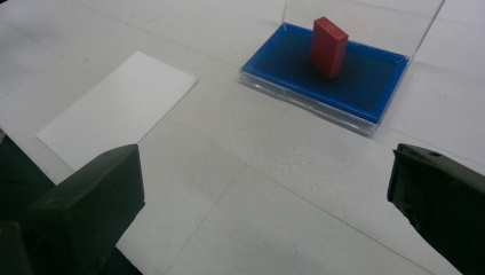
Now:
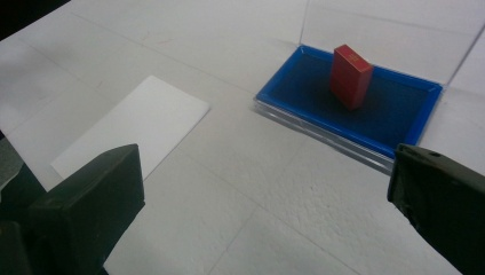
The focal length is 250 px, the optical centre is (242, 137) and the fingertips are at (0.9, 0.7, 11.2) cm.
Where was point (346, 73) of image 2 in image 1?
[325, 42]
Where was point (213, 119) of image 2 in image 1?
[200, 91]
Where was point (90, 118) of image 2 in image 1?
[76, 92]
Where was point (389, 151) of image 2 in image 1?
[362, 113]
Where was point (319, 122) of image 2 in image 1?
[301, 89]
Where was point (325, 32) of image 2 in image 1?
[305, 12]
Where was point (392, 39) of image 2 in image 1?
[366, 19]
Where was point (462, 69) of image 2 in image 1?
[423, 45]
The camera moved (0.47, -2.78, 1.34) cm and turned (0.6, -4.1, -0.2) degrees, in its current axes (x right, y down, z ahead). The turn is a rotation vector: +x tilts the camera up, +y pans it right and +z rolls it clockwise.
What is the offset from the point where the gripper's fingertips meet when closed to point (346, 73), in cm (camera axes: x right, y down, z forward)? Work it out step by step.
In image 1: (325, 42)
Lens distortion: small
Without the rotation = (325, 42) rotated by (-0.6, 4.1, 0.2) degrees = (345, 43)
Disparity in y = 43 − 73 = -30 px
Pixels from centre = 43 − 137 = -94 px
Depth = (focal length × move down − pixels from centre × move ahead) ÷ disparity = (250 × (-2.78) − (-94) × 1.34) ÷ (-30) = (-695 − (-125.96)) ÷ (-30) = -569.04 ÷ (-30) = 19.0 cm
Right of the camera = (x − centre x) × depth ÷ focal length = (346 − 242) × 19.0 ÷ 250 = 7.9 cm
Down from the camera = (y − centre y) × depth ÷ focal length = (73 − 137) × 19.0 ÷ 250 = -4.9 cm
Offset = (right, down, depth) − fingertips = (7.9, -4.9, 19.0) − (0.9, 0.7, 11.2) = (7.0, -5.6, 7.8) cm
Between the fingers? no
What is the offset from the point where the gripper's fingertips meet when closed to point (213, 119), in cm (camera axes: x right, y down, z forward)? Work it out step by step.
In image 1: (200, 91)
Lens distortion: small
Without the rotation = (200, 91) rotated by (-0.6, 4.1, 0.2) degrees = (218, 94)
Disparity in y = 94 − 119 = -25 px
Pixels from centre = 94 − 137 = -43 px
Depth = (focal length × move down − pixels from centre × move ahead) ÷ disparity = (250 × (-2.78) − (-43) × 1.34) ÷ (-25) = (-695 − (-57.62)) ÷ (-25) = -637.38 ÷ (-25) = 25.5 cm
Right of the camera = (x − centre x) × depth ÷ focal length = (213 − 242) × 25.5 ÷ 250 = -3.0 cm
Down from the camera = (y − centre y) × depth ÷ focal length = (119 − 137) × 25.5 ÷ 250 = -1.8 cm
Offset = (right, down, depth) − fingertips = (-3.0, -1.8, 25.5) − (0.9, 0.7, 11.2) = (-3.9, -2.5, 14.3) cm
Between the fingers? no
